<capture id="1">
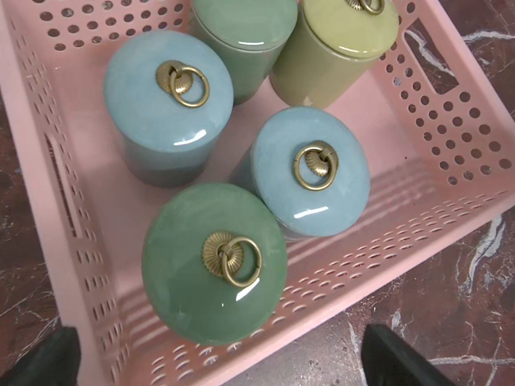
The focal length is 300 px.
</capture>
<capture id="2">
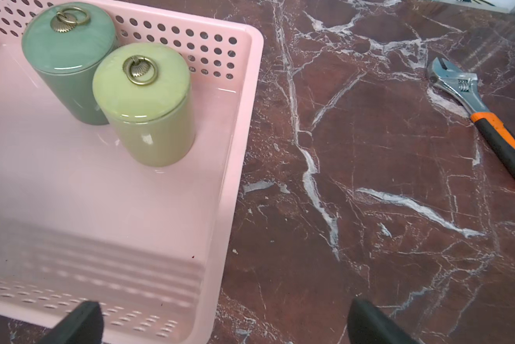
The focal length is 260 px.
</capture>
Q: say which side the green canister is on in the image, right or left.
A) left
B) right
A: A)
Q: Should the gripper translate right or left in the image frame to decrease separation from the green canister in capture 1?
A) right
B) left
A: A)
